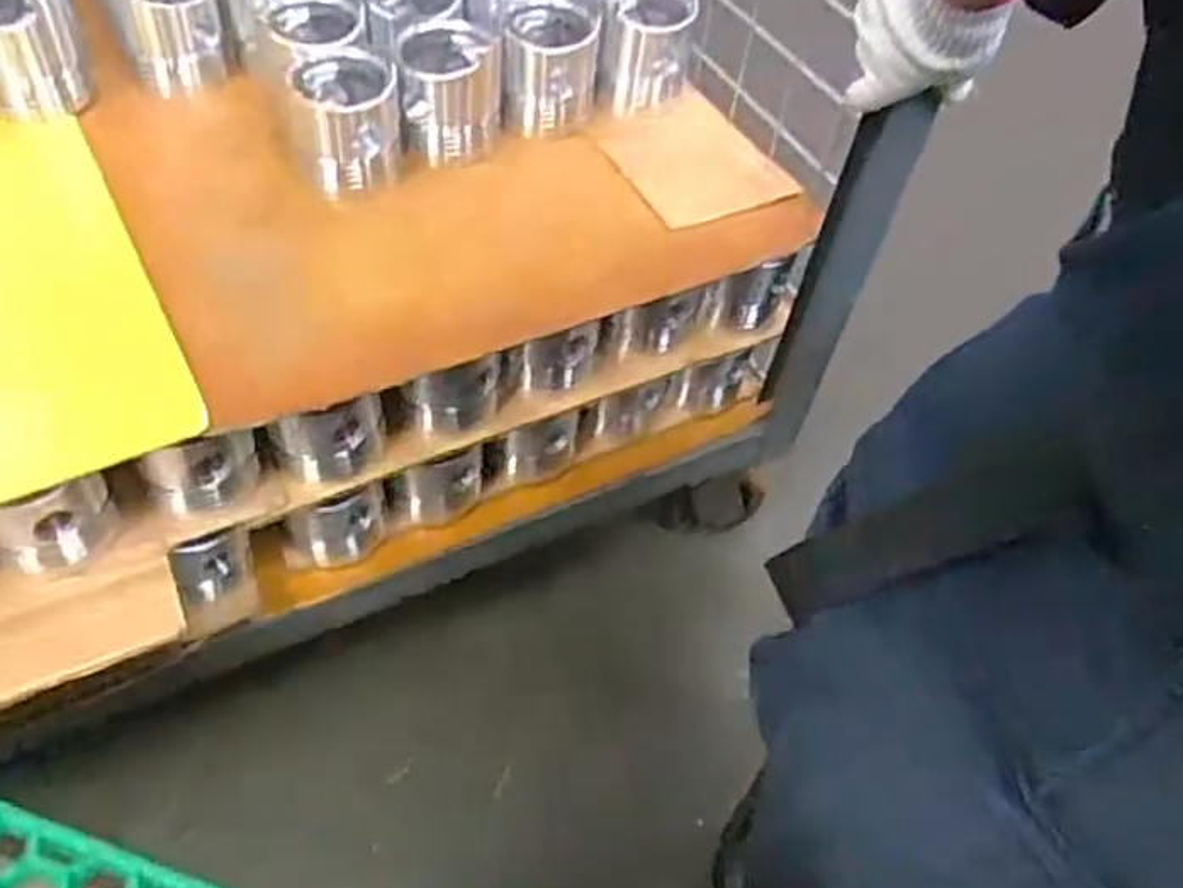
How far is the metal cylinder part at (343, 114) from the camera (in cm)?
77.5
